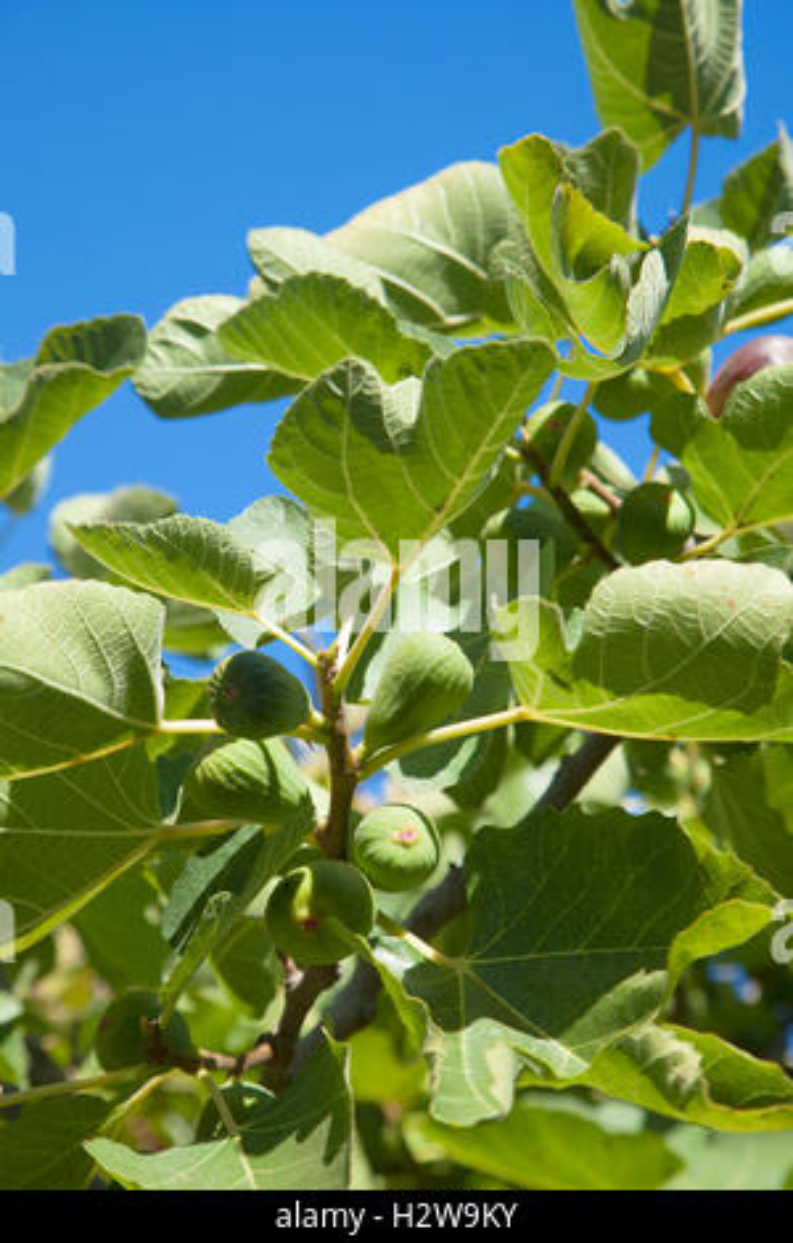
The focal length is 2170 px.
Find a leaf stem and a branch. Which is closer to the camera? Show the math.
Leaf stem: pixel (440, 739), depth ≈ 71.0 cm
Branch: pixel (450, 900), depth ≈ 86.3 cm
Depths: 71.0 < 86.3
Closer to the camera: leaf stem
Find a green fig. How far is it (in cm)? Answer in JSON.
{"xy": [247, 784], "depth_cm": 68.4}
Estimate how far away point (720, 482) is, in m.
0.807
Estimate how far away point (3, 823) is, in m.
0.722
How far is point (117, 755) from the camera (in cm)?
72.7
